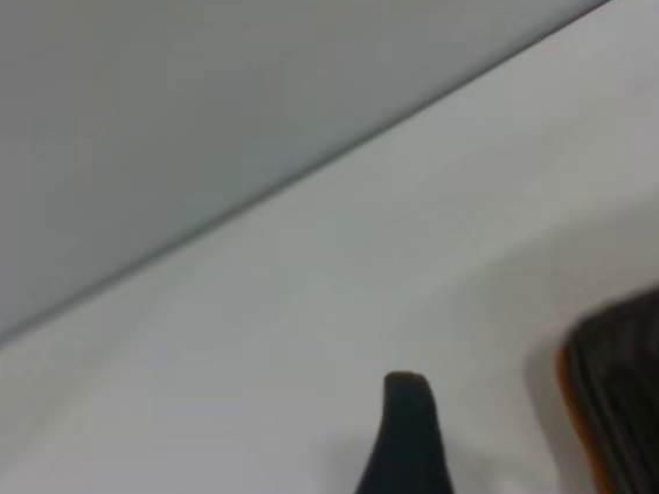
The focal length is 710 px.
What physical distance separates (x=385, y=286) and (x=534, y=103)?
21.2cm

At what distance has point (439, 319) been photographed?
0.59 meters

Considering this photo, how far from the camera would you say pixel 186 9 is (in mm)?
465

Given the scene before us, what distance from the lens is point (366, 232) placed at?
627 millimetres

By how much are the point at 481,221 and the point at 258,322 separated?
0.21 meters

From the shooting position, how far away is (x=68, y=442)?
2.004 ft

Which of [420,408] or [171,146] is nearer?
[420,408]

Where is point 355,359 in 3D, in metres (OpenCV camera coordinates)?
(0.022, 0.094, 0.595)

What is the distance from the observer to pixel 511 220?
61.1 cm

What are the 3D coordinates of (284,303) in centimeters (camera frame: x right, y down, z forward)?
(-3.9, 4.9, 61.9)

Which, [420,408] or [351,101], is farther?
[351,101]

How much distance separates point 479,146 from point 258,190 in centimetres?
20.4

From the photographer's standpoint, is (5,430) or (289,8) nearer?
(289,8)

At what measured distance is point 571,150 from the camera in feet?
2.04

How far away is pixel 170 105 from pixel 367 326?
23.9cm

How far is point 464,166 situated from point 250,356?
0.819 ft

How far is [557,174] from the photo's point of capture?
616 mm

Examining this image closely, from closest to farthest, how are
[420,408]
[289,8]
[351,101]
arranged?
[420,408]
[289,8]
[351,101]

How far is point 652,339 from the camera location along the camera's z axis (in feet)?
1.58

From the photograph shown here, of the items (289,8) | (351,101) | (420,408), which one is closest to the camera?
(420,408)

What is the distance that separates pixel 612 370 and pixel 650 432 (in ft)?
0.14

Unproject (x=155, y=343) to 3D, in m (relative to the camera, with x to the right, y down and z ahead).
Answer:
(-0.152, 0.085, 0.625)

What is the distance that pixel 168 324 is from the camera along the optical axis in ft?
2.06
